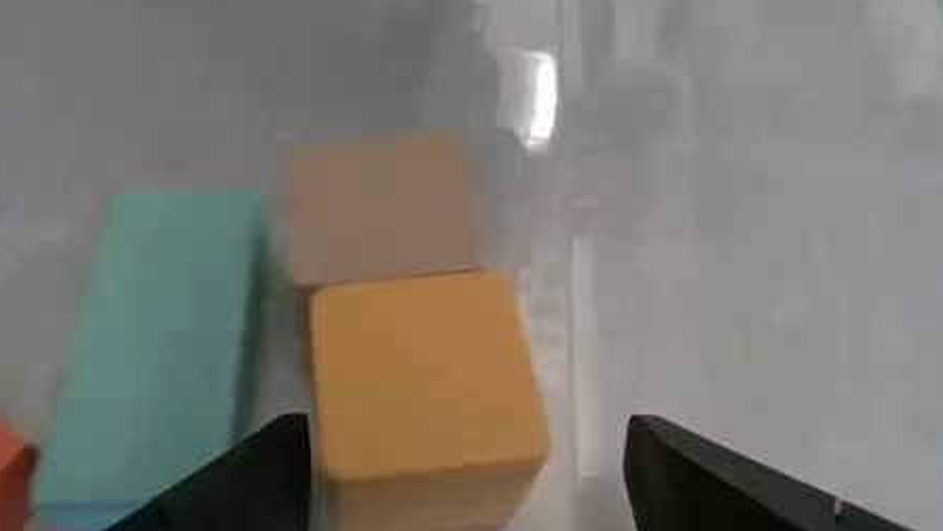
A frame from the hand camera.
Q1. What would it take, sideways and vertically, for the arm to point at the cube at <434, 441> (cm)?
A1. 0.5 centimetres to the left, 1.1 centimetres up

